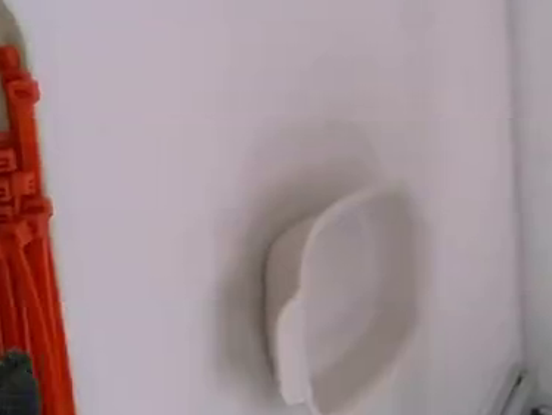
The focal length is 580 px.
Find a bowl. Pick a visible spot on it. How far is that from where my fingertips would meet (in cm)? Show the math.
Where the fingertips would meet: at (319, 380), depth ≈ 9.5 cm
Bowl: at (341, 299), depth ≈ 44.8 cm
Ahead = object depth - fingertip depth = 44.8 - 9.5 = 35.3 cm
Right of the fingertips ≈ 1.9 cm
Down from the fingertips ≈ 6.5 cm
Total distance = √(ahead² + right² + down²) = √(35.3² + 1.9² + 6.5²) = 35.9 cm
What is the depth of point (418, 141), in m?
0.597
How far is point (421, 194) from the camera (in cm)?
60.4
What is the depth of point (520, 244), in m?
1.005
